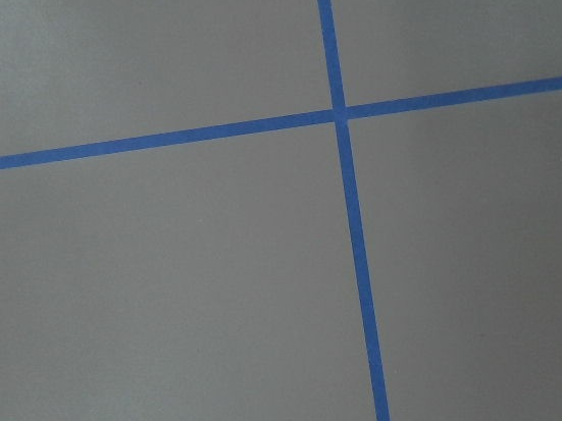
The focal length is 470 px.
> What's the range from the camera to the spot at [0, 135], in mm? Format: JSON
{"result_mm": 380}
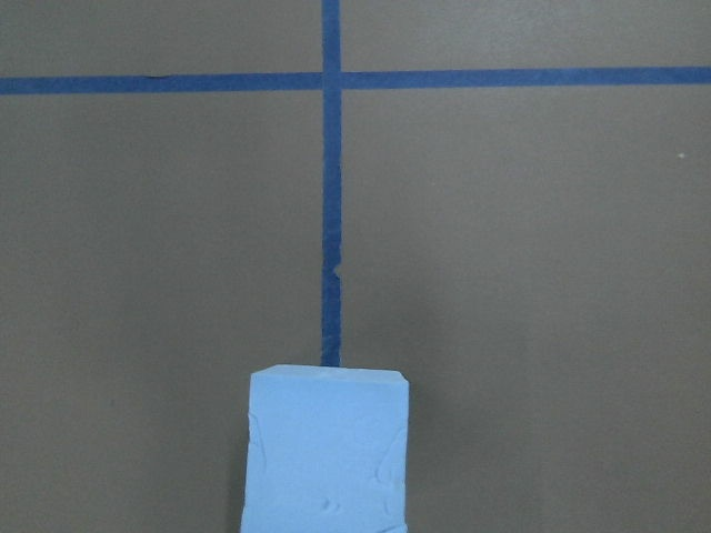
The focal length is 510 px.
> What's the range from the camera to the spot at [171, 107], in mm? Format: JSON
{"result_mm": 268}
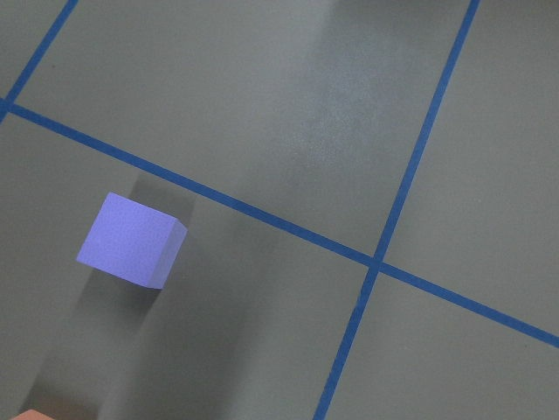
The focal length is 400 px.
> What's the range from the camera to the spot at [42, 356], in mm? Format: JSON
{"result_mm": 359}
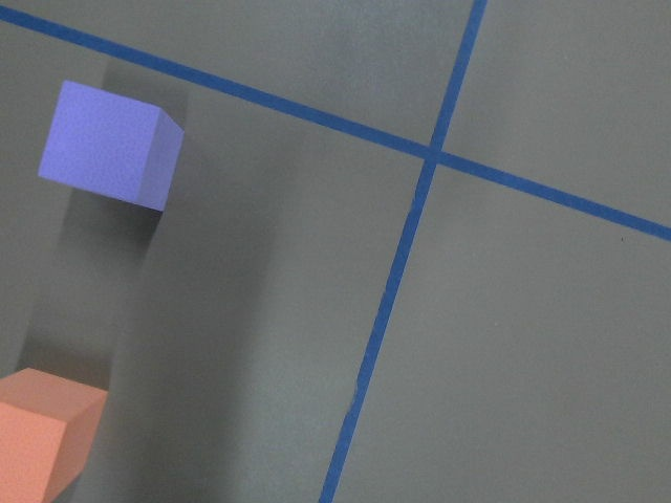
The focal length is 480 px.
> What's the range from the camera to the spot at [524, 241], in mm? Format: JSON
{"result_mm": 375}
